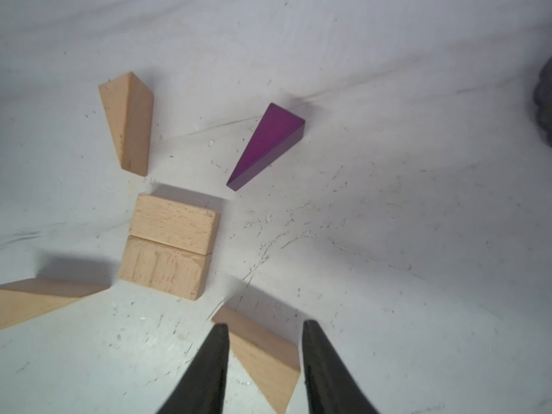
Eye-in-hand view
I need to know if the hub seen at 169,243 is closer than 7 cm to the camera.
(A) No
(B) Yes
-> A
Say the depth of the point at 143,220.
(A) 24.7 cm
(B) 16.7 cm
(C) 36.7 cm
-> B
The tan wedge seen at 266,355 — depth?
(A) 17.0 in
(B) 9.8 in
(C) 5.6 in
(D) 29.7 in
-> C
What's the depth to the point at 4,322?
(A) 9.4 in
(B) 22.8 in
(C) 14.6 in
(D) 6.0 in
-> D
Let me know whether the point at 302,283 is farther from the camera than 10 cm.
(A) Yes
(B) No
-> A
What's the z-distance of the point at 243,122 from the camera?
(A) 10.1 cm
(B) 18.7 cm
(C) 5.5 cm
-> B
